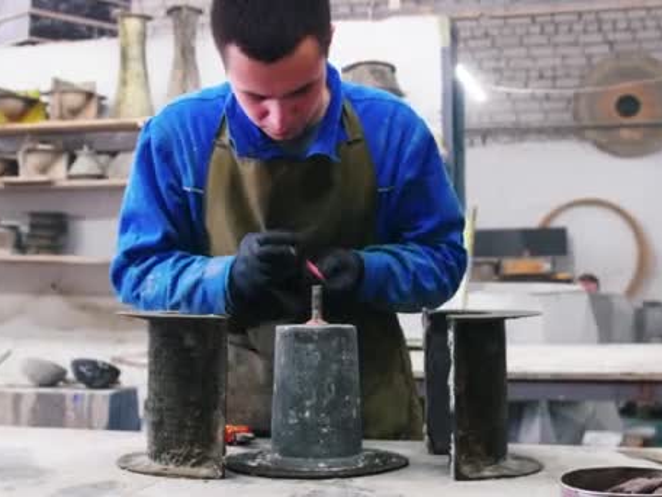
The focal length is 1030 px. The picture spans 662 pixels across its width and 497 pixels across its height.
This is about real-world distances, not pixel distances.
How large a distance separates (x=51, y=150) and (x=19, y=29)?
0.96 metres

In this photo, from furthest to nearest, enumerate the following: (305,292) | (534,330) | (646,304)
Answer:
(646,304) → (534,330) → (305,292)

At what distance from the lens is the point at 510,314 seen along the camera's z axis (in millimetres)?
1409

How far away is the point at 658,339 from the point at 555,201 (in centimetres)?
169

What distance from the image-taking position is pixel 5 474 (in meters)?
1.40

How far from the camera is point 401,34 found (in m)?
4.90

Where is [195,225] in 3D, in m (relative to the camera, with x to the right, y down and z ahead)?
(-0.24, -0.04, 1.79)

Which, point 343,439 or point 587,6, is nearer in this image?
point 343,439

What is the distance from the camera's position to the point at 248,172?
5.55ft

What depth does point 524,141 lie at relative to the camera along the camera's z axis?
9.38m

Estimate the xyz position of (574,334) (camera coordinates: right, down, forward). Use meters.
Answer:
(1.20, 0.43, 5.08)

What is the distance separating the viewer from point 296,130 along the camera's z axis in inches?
64.2

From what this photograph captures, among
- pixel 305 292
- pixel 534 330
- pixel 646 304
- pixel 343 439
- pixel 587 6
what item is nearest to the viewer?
pixel 343 439

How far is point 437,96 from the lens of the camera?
15.9 ft

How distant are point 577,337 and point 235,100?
3.73 m

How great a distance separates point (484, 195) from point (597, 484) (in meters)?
8.57

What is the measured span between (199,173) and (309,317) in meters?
0.31

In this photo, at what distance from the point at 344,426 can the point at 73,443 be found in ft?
1.61

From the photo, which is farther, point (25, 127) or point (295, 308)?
point (25, 127)

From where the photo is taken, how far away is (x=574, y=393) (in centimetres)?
335

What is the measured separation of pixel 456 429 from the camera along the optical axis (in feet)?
4.48

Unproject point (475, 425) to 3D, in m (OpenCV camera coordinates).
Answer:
(0.19, 0.24, 1.38)

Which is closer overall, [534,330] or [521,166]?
[534,330]
